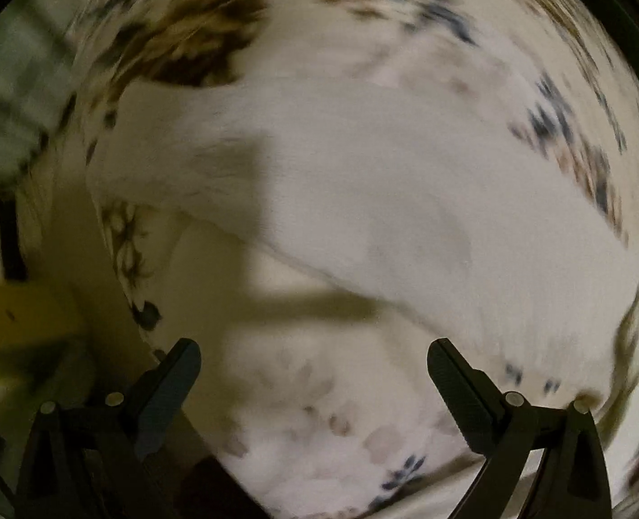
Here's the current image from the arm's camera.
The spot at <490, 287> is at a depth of 13.6cm.
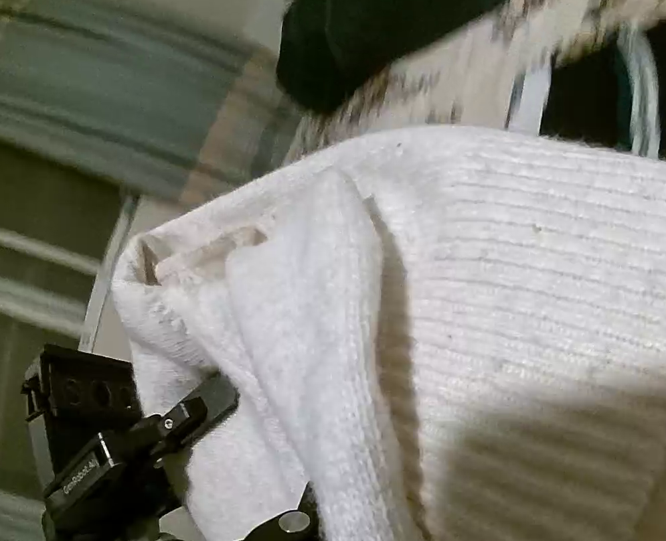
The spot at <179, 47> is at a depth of 160.7cm.
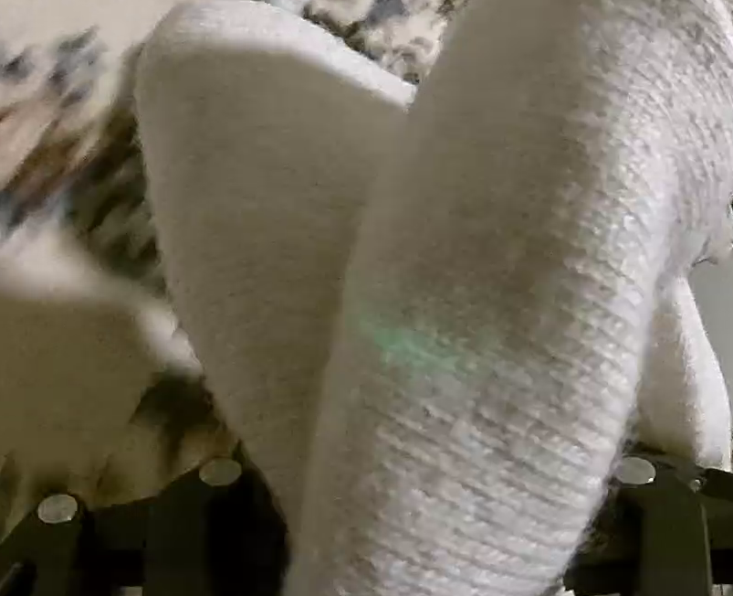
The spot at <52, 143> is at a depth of 36.4cm.
